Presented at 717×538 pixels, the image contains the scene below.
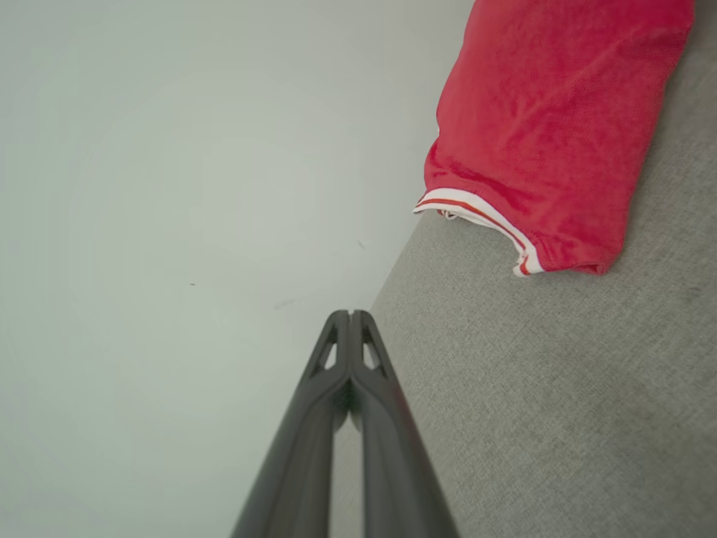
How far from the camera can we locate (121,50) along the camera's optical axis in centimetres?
37.0

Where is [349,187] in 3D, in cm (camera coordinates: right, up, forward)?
(-1.0, 9.7, 43.8)

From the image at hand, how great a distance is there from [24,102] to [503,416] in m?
0.531

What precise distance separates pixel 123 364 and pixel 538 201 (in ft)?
1.561

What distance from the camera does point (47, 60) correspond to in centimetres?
36.5

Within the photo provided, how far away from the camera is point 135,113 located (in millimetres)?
378

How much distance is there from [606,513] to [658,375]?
2.22 inches

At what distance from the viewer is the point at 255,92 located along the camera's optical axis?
0.395m

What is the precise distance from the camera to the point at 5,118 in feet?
1.221

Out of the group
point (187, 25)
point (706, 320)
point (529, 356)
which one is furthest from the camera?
point (187, 25)

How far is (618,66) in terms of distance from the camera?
15.3 centimetres

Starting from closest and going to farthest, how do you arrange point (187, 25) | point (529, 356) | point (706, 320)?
point (706, 320) < point (529, 356) < point (187, 25)

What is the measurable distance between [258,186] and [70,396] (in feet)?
1.145

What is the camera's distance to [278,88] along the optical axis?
401 mm

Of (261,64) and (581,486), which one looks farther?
(261,64)

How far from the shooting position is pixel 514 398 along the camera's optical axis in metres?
0.197

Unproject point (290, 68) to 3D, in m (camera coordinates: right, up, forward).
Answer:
(-0.074, 0.221, 0.403)

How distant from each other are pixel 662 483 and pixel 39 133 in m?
0.556

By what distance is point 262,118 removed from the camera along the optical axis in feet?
1.308

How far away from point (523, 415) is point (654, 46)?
0.176 meters

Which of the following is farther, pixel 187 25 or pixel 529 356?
pixel 187 25

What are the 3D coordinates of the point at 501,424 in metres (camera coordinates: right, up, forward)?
(0.077, -0.084, 0.199)

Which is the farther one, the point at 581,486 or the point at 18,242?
the point at 18,242
